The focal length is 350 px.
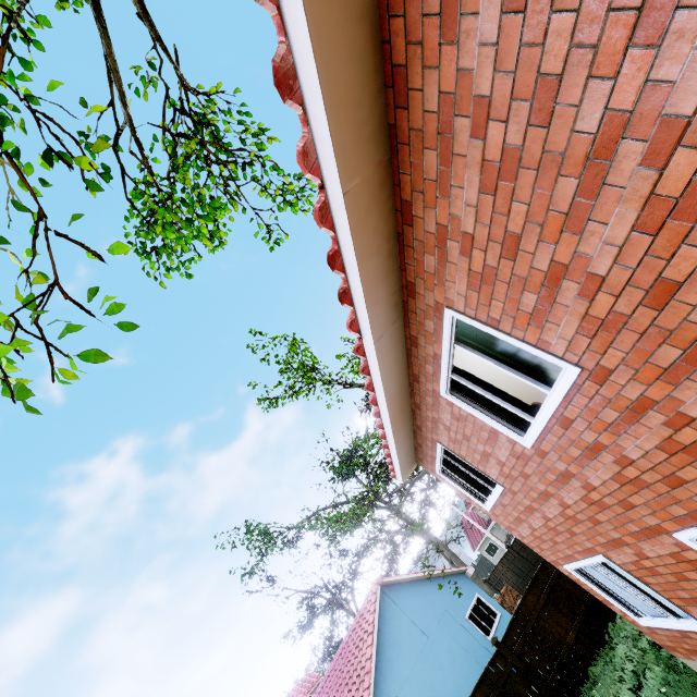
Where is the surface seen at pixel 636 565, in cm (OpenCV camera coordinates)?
(413, 311, 500)

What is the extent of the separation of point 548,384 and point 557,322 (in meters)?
1.14

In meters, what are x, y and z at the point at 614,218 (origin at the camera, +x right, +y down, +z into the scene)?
(1.63, -0.80, 2.13)

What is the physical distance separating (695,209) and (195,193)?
8.07 meters

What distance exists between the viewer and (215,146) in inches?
272

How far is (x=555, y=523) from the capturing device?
588 cm

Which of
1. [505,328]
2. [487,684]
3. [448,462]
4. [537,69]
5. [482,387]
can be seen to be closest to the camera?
[537,69]

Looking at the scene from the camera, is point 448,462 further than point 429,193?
Yes

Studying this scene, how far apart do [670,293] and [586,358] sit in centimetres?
92

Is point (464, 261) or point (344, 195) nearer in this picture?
point (344, 195)

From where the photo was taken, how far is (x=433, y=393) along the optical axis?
5.59 metres

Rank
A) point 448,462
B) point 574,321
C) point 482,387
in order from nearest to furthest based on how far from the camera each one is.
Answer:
1. point 574,321
2. point 482,387
3. point 448,462

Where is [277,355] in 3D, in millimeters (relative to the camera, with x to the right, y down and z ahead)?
(-2989, 297, 14602)

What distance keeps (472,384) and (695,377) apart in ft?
7.74

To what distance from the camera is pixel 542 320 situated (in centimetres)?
306

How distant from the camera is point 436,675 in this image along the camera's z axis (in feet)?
48.1

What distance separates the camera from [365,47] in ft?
7.44

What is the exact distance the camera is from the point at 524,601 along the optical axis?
37.2ft

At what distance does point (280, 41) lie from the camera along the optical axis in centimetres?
209

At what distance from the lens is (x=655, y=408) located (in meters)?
2.90

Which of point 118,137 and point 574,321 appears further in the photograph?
point 118,137

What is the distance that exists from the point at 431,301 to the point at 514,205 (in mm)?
1542

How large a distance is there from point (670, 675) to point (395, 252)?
10561mm
